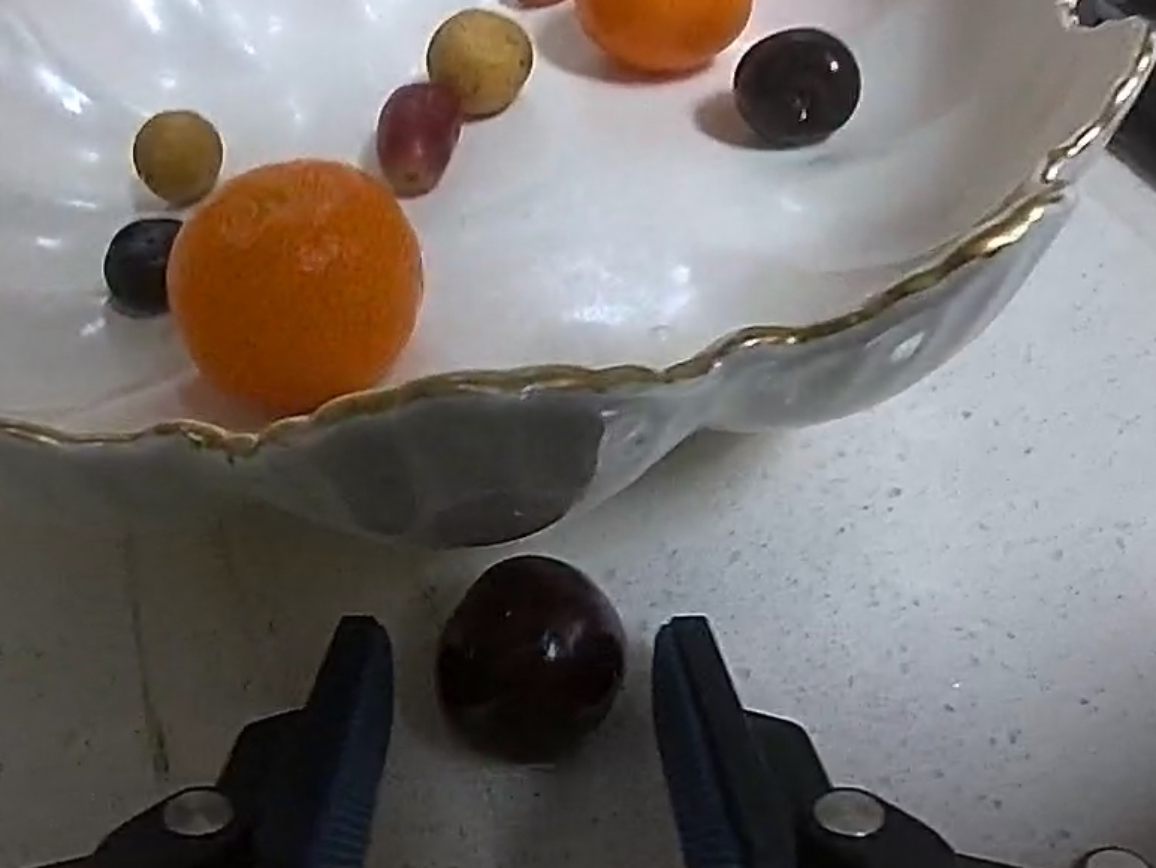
**Question:** Is the dark red plum small enough across to fit a 10mm opening? True or false?
**Answer:** false

**Question:** i need the depth for the speckled countertop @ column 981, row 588
I need it in mm.
**Answer:** That's 134mm.

**Question:** At what distance from the camera does the dark red plum appear (mm)?
**Answer:** I'd say 113mm.

